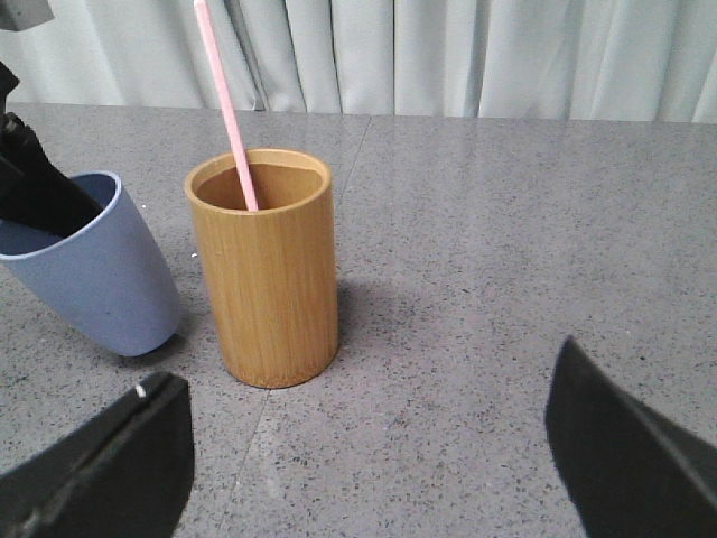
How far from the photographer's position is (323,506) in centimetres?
28.9

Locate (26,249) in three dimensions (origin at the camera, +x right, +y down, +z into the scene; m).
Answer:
(-0.197, -0.004, 0.334)

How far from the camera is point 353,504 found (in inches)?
11.38

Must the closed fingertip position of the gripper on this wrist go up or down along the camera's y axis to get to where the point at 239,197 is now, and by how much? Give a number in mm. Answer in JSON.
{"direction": "up", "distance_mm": 68}

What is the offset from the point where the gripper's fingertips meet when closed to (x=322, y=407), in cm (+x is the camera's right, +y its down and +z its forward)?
(-2.3, 6.2, 22.5)

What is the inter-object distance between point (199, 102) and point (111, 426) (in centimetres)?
74.7

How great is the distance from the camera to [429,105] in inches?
28.55

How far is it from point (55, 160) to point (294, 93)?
30.1 cm

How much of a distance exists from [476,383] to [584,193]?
0.28 meters

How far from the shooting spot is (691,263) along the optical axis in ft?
1.47

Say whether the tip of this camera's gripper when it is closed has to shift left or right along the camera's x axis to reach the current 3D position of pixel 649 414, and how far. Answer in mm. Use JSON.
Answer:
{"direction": "right", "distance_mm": 44}

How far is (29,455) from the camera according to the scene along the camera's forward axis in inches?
12.62

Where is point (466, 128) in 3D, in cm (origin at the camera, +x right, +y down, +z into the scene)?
(13.9, -15.9, 69.0)

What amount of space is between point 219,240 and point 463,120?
49.7 cm

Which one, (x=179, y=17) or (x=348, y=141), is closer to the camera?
(x=348, y=141)

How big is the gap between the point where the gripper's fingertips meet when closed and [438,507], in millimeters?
201

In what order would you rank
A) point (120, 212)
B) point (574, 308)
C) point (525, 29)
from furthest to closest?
1. point (525, 29)
2. point (574, 308)
3. point (120, 212)

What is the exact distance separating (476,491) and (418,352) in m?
0.10

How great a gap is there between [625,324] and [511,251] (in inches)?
4.35

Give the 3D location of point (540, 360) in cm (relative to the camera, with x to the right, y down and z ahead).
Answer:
(12.3, 6.9, 36.8)

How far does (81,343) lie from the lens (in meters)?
0.40

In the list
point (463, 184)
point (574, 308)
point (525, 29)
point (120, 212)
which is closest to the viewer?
point (120, 212)

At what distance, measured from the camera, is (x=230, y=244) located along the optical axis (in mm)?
292

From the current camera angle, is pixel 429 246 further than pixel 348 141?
No

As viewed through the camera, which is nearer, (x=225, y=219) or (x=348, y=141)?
(x=225, y=219)

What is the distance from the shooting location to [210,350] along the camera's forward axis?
38.4cm

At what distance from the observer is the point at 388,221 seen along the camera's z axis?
0.52 m
